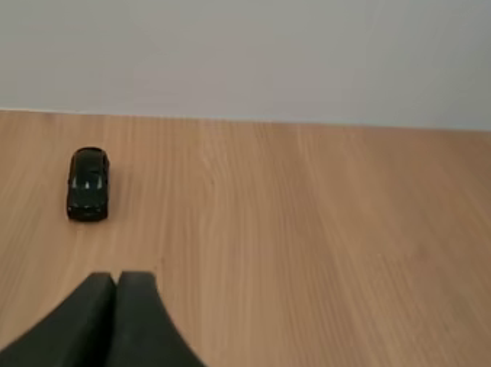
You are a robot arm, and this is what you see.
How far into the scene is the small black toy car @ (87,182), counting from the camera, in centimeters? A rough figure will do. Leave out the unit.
38

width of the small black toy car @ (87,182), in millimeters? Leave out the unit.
26

